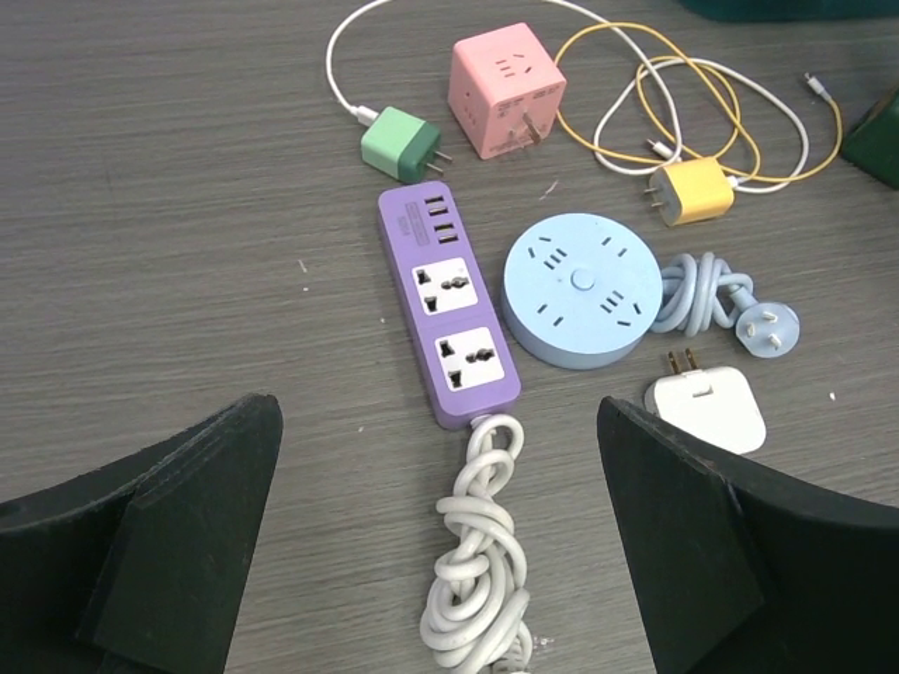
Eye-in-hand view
If the photo were rotated 180 degrees, would the yellow plug be to the left or right of the purple power strip?
=> left
Which way do you tap the yellow plug, left or right in this view, to close the gap between it and the purple power strip?
=> left
